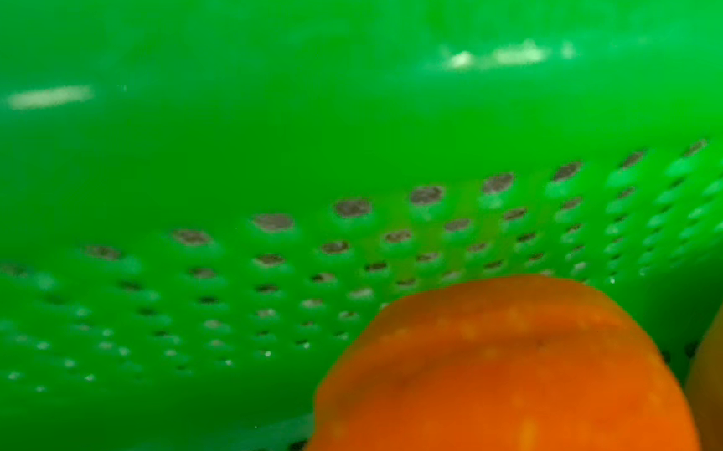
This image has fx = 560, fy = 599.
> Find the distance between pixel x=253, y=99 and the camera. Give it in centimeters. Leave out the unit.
4.5
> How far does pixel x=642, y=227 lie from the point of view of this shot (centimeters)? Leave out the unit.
8.0
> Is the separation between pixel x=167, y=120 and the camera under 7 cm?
Yep
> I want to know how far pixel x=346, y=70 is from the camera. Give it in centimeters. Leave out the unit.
4.4
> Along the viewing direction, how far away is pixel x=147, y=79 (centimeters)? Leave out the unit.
4.4
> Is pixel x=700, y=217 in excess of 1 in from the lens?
Yep
